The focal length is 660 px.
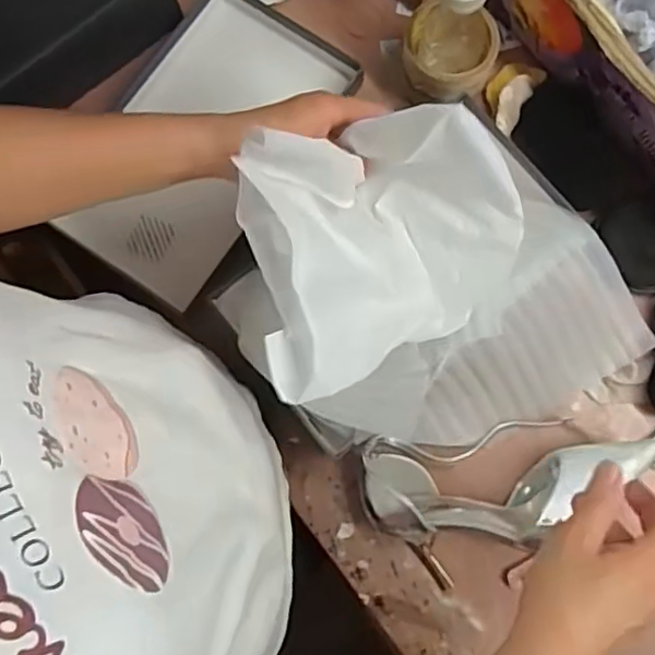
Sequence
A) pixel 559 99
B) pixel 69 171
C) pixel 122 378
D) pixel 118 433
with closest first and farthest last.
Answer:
pixel 118 433
pixel 122 378
pixel 69 171
pixel 559 99

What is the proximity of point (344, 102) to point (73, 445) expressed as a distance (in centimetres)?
29.6

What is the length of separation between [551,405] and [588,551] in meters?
0.26

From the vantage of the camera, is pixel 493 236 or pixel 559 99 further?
pixel 559 99

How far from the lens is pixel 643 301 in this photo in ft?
2.06

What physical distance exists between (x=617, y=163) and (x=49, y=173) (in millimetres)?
501

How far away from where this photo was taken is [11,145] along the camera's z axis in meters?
0.39

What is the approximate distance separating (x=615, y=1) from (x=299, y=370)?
418 millimetres

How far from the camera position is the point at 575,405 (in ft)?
2.07

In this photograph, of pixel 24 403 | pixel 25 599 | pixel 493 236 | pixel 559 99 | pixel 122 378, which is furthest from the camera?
pixel 559 99

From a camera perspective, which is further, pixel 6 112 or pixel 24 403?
pixel 6 112

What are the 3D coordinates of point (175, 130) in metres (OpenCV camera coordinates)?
(-0.100, -0.131, 0.429)

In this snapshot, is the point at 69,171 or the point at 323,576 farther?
the point at 323,576

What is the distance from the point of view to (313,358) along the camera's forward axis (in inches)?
16.01

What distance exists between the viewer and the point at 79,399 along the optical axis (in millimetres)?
320

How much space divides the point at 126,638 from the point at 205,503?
11.8 cm

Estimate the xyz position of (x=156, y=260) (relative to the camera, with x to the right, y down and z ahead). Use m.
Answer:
(-0.167, -0.068, 0.658)

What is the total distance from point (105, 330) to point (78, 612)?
0.562 ft

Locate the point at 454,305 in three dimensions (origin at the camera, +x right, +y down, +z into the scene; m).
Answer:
(0.096, -0.018, 0.489)

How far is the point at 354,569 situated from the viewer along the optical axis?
0.63 metres

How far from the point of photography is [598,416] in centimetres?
63.1

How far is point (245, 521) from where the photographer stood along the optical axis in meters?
0.42

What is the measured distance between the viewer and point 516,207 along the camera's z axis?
17.28 inches
